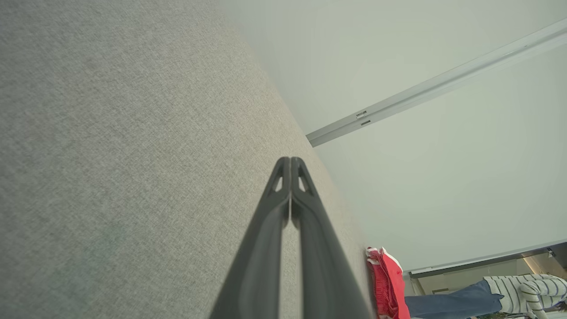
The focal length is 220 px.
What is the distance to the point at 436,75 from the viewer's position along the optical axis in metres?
0.666

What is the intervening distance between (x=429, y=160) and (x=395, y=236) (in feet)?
1.573

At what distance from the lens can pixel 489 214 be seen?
3.041ft

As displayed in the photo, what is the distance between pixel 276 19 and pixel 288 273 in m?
0.684

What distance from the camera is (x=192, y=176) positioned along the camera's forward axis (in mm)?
187

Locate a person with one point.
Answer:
(487, 299)

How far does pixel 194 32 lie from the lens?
26.4cm

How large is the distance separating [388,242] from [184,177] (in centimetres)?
123.3

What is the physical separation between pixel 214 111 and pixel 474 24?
0.767 metres

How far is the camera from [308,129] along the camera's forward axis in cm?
84.3

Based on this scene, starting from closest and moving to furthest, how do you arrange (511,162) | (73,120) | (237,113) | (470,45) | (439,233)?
(73,120), (237,113), (470,45), (511,162), (439,233)

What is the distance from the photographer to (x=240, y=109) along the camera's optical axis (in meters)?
0.284

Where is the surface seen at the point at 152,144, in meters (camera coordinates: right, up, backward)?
(-0.103, 0.006, -0.166)

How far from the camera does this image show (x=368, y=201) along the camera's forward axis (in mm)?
1009

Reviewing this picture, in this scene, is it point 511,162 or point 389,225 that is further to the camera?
point 389,225

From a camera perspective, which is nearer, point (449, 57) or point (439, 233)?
point (449, 57)

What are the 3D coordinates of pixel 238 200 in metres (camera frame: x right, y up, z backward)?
(-0.047, -0.049, -0.221)

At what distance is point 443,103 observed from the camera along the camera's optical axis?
719 millimetres
